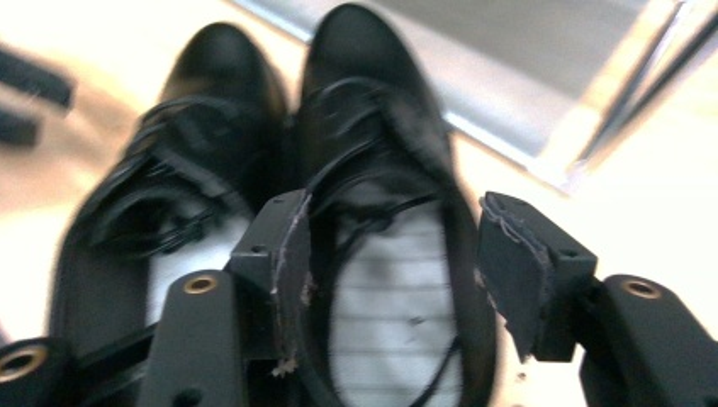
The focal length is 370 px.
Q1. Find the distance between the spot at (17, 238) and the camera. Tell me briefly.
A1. The depth is 23.5 centimeters.

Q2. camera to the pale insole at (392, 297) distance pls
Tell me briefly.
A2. About 21.5 centimeters from the camera.

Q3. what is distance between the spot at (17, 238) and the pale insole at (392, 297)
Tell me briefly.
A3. 24.2 centimeters or so.

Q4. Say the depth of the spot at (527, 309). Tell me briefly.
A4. 7.9 centimeters, roughly.

